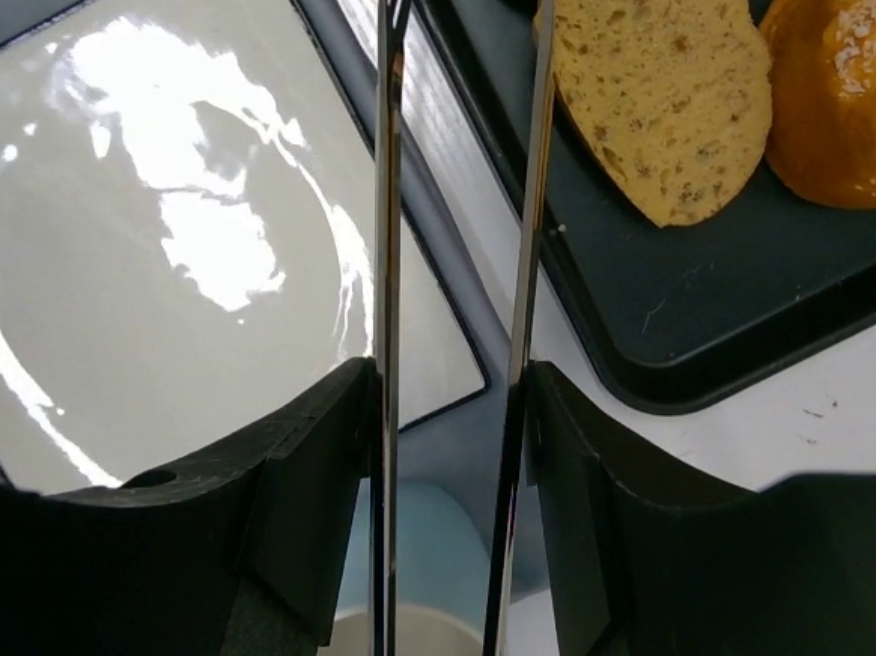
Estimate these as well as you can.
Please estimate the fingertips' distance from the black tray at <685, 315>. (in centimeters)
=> 16.4 centimeters
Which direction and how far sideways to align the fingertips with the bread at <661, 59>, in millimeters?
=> 74 millimeters right
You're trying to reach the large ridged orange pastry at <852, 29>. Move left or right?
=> right
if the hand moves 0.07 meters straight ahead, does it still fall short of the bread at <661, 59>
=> yep
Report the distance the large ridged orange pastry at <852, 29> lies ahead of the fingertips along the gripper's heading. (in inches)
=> 4.1 inches
